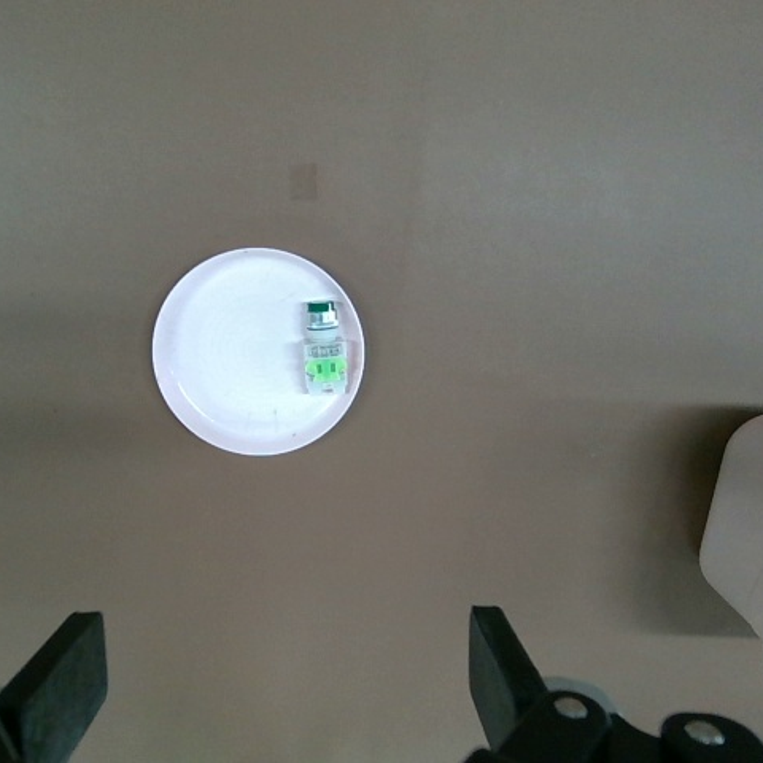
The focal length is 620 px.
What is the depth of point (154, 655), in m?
0.621
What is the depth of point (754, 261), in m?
0.565
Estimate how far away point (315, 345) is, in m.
0.530
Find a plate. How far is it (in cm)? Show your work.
Pixel: (228, 334)
Edges: (153, 352), (363, 352)
Apparent size = 363 - 153 = 210 px
Actual size: about 18.5 cm
Depth = focal length * actual size / apparent size = 620 * 18.5 / 210 = 54.6 cm
